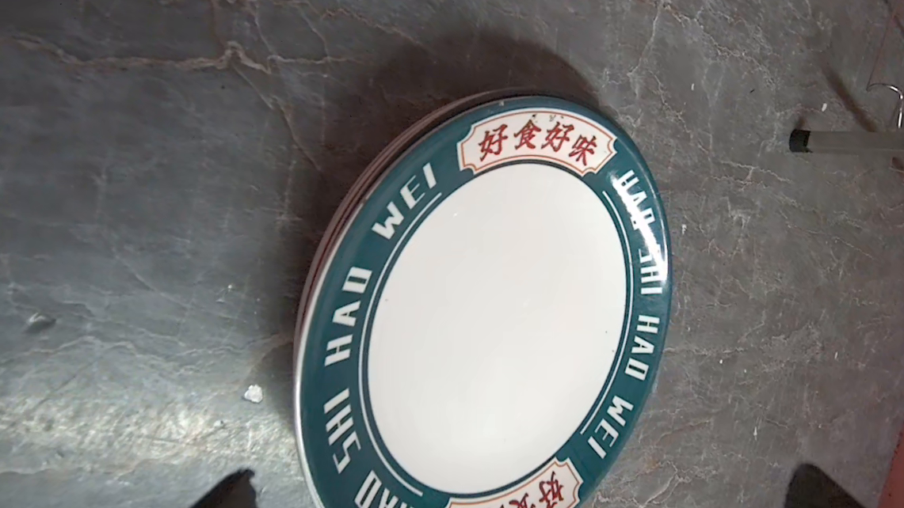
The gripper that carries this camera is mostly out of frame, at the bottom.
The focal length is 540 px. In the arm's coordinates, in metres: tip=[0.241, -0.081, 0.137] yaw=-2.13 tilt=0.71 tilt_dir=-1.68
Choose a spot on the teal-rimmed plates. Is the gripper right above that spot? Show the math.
Teal-rimmed plates: at (501, 313)
Going straight down, the gripper lands at: (336, 319)
Gap right in the picture ≈ 0.082 m
Gap up in the picture ≈ -0.027 m
Picture right, in the arm's axes = (cos(yaw), sin(yaw)) = (cos(-2.13), sin(-2.13)) = (-0.531, -0.848)
Picture up, in the arm's axes = (-sin(yaw), cos(yaw)) = (0.848, -0.531)
Move = gap right * picture right + gap up * picture up = 0.082 * (-0.531, -0.848) + (-0.027) * (0.848, -0.531) = (-0.066, -0.055) m
New position = tip + move = (0.241, -0.081) + (-0.066, -0.055) = (0.175, -0.136) m
Distance to move = sqrt((-0.066)^2 + (-0.055)^2) = 0.086 m
Lined up (within 0.02 m)? 0.086 >= 0.02, so no
